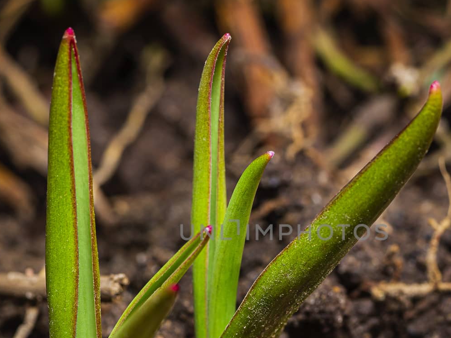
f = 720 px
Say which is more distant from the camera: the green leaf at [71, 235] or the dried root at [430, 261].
the dried root
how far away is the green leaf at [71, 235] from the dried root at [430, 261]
7.2 centimetres
